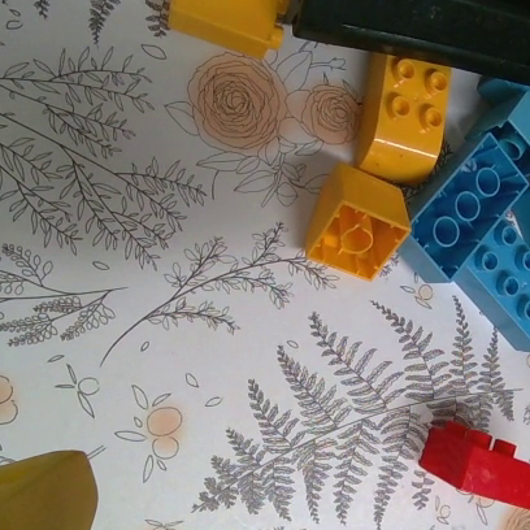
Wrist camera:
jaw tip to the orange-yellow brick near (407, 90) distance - 169 mm
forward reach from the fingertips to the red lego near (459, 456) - 91 mm
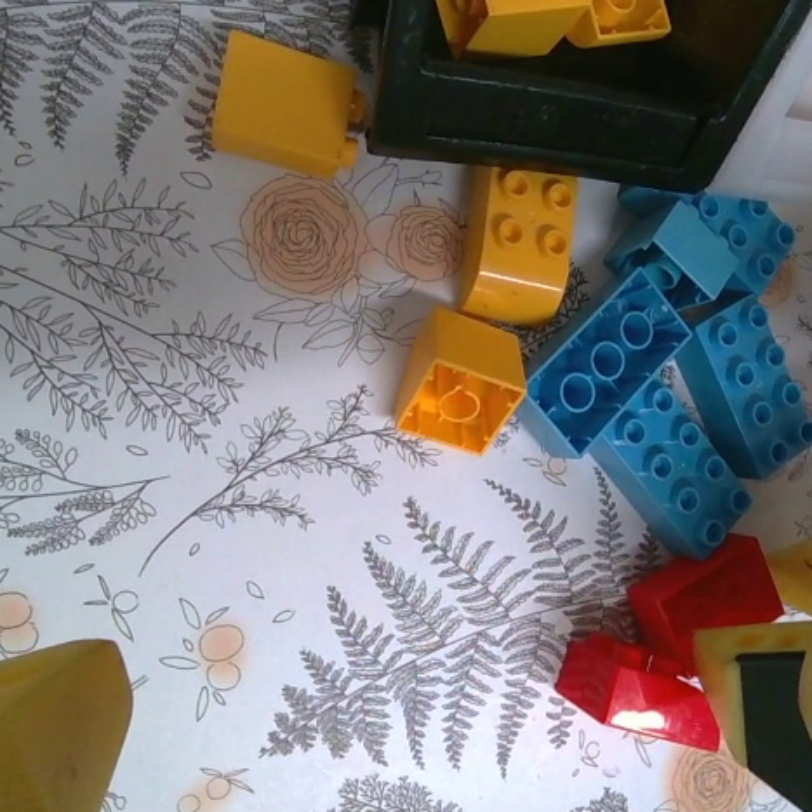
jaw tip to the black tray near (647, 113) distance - 184 mm
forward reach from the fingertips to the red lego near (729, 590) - 120 mm
